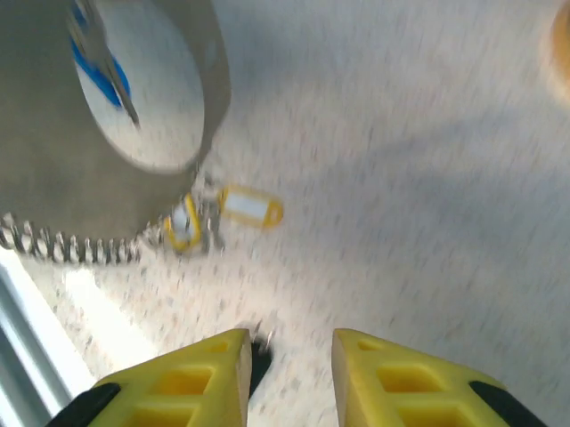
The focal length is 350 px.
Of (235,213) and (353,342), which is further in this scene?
(235,213)

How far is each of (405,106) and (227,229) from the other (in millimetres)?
167

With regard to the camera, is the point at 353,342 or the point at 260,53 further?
the point at 260,53

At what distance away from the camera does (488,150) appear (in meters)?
0.260

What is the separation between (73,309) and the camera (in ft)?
0.749

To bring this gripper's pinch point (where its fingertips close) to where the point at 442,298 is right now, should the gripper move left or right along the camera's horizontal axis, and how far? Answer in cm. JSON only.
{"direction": "right", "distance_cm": 10.2}

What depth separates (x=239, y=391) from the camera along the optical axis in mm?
76

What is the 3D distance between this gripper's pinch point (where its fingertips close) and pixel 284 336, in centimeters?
13.7

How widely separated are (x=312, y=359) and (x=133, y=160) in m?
0.190

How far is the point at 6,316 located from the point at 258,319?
16.9 cm

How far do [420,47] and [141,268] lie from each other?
279 mm

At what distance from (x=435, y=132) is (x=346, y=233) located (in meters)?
0.107

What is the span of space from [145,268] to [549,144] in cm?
31.0

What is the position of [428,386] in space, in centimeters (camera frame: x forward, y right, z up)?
(6.7, 2.8, -3.3)

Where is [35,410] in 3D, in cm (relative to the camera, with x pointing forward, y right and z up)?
(21.5, -15.6, -12.1)

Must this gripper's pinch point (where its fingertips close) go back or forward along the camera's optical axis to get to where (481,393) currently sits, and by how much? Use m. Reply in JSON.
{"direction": "back", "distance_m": 0.034}

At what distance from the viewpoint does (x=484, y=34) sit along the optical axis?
29.1 cm

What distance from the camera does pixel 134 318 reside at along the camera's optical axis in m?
0.227

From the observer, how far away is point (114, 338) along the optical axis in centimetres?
22.3

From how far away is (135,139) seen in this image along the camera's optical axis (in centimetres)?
26.3

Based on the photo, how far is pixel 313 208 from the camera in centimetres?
24.8

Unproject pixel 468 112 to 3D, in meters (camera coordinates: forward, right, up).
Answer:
(0.270, 0.142, 0.082)

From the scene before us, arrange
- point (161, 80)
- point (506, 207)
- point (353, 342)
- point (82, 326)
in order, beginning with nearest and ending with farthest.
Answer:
point (353, 342)
point (82, 326)
point (506, 207)
point (161, 80)

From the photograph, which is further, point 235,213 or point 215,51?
point 215,51

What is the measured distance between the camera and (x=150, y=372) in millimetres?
68

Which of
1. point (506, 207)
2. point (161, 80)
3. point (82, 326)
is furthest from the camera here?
point (161, 80)

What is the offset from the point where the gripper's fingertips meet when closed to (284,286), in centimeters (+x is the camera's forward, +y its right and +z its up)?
(14.0, -0.3, -1.2)
